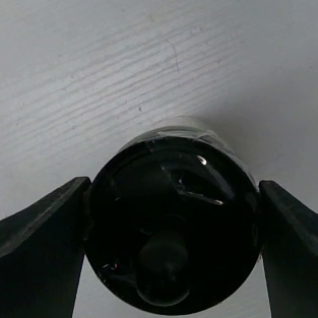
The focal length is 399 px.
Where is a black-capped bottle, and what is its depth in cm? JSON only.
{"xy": [175, 221], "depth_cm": 11.7}
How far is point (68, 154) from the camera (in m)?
0.237
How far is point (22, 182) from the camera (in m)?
0.239
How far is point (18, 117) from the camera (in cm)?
23.5
